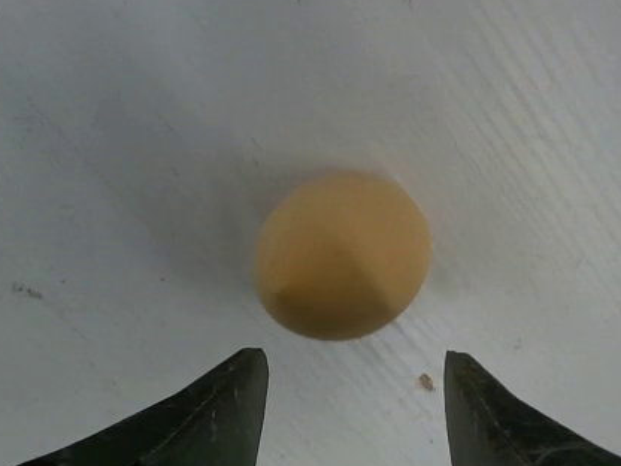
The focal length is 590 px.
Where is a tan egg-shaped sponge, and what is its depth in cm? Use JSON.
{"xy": [344, 248], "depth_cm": 13.6}
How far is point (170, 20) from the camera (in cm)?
13.6
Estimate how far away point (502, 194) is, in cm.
15.5
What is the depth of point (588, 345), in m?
0.18
